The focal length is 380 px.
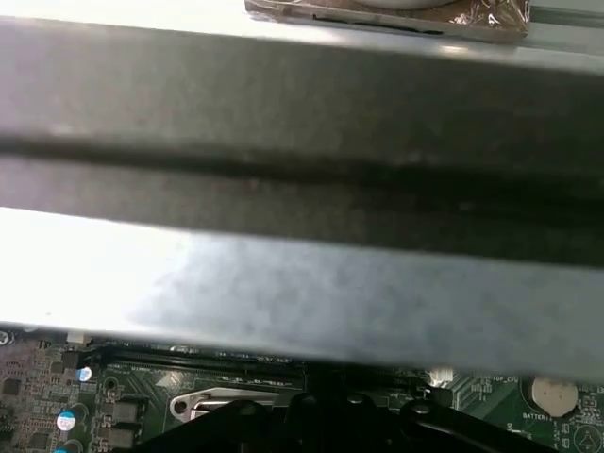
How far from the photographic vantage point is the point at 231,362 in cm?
16.3

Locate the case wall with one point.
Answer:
(302, 124)

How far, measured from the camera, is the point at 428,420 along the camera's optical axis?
0.426ft

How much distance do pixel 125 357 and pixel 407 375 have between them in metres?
0.121

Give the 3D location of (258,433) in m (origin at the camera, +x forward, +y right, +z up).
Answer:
(0.121, -0.014, -0.066)

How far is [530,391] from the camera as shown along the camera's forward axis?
0.160 m

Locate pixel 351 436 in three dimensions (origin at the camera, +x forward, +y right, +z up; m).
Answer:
(0.121, 0.017, -0.067)

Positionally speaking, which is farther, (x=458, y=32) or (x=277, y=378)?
(x=458, y=32)

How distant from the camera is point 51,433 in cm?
15.9

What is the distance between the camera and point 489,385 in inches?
6.44

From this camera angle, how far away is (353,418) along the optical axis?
132 millimetres

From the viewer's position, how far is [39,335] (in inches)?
6.48

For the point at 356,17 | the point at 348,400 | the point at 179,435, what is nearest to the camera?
the point at 179,435

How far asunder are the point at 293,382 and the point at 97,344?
0.282 ft

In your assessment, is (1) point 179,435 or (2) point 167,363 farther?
(2) point 167,363

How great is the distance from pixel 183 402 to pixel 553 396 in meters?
0.159

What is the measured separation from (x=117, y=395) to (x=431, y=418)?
0.130 m

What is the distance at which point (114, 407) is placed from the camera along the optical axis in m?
0.155
